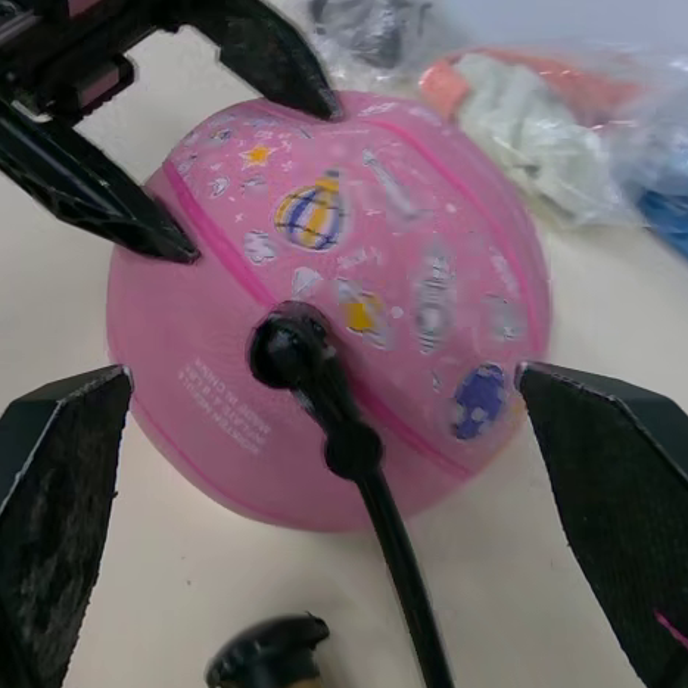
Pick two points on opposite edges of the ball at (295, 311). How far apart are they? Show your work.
True size ≈ 16.4 cm
Opposite edges: (108, 311), (550, 311)
Size in pixels = 550 - 108 = 442 px
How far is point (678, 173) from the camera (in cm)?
42.9
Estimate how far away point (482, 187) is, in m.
0.197
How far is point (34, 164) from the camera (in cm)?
16.5
